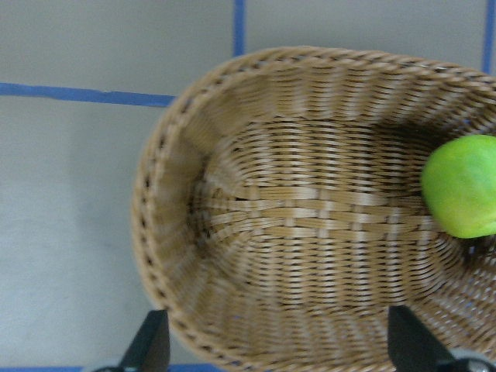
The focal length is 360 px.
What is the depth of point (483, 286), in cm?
32.2
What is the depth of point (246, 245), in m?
0.306
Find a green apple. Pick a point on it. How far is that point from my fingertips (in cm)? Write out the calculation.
Where the fingertips would meet: at (276, 315), depth ≈ 16.0 cm
Green apple: at (459, 173), depth ≈ 27.8 cm
Ahead = object depth − fingertip depth = 27.8 − 16.0 = 11.8 cm
Right of the fingertips ≈ 15.0 cm
Down from the fingertips ≈ -6.7 cm
Straight-line distance = √(ahead² + right² + down²) = √(11.8² + 15.0² + (-6.7)²) = 20.2 cm
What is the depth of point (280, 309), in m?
0.306
